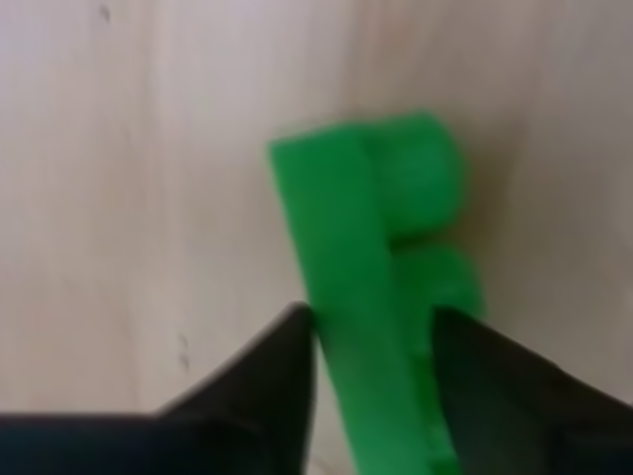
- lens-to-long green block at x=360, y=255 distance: 9.4 centimeters
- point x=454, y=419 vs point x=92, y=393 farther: point x=92, y=393
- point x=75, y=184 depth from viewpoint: 11.9 centimeters
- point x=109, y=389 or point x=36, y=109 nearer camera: point x=36, y=109
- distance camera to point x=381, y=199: 9.3 centimeters
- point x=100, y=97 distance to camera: 11.2 centimeters
